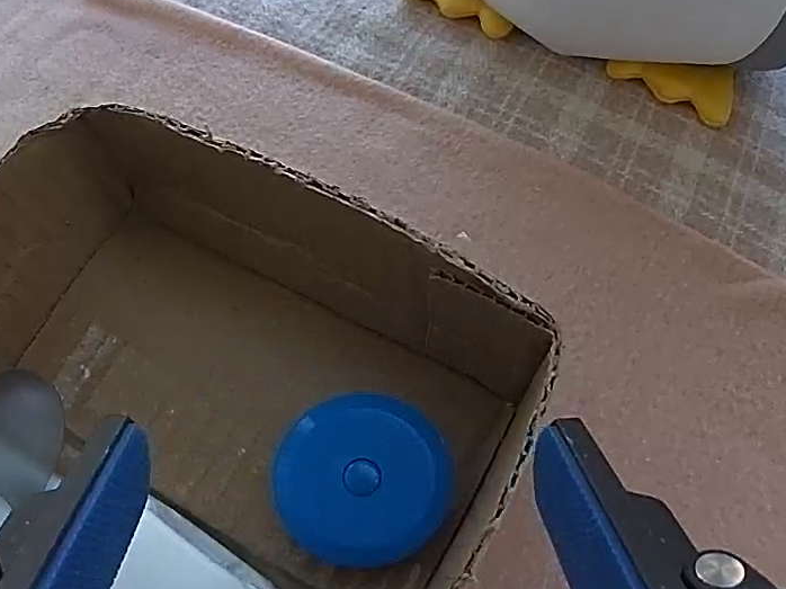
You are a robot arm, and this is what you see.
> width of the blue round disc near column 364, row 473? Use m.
0.049 meters
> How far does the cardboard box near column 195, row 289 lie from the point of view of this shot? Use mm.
231 millimeters
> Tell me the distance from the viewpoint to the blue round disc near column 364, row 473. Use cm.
18.1 centimeters
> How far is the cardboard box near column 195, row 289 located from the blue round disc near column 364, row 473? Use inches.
3.5 inches
